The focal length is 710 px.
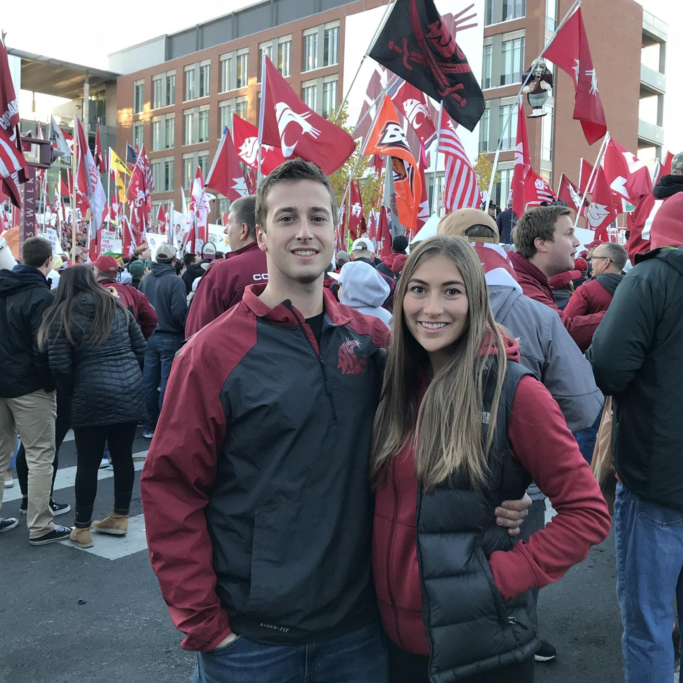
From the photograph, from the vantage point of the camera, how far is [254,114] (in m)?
55.4

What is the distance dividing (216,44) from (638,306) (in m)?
65.5

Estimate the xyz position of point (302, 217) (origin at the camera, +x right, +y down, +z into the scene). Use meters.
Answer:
(-0.11, -0.37, 2.09)

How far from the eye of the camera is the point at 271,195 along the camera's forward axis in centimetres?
213

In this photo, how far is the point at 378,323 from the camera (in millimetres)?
2285

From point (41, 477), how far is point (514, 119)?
4559 centimetres

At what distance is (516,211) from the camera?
11773 mm

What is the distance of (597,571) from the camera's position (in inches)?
187

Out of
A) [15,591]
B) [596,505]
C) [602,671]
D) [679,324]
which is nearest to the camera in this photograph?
[596,505]

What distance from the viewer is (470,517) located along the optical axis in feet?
5.91

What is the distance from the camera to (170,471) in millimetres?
1894

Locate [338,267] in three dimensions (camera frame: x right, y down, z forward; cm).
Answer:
(-5, -134, 1276)

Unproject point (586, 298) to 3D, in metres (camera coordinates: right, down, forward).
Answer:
(1.83, -0.33, 5.29)

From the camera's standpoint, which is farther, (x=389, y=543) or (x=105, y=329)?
(x=105, y=329)

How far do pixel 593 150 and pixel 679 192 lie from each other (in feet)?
162

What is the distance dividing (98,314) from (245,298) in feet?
10.9

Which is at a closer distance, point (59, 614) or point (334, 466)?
point (334, 466)

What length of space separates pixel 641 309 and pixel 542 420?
1.00 m

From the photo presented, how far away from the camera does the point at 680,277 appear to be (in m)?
2.58

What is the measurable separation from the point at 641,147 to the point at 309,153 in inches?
2141

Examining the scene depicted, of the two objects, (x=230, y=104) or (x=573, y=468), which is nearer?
(x=573, y=468)

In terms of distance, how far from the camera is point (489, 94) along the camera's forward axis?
43.9 meters

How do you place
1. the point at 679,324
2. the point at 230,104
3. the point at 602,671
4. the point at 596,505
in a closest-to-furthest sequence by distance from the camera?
the point at 596,505 → the point at 679,324 → the point at 602,671 → the point at 230,104
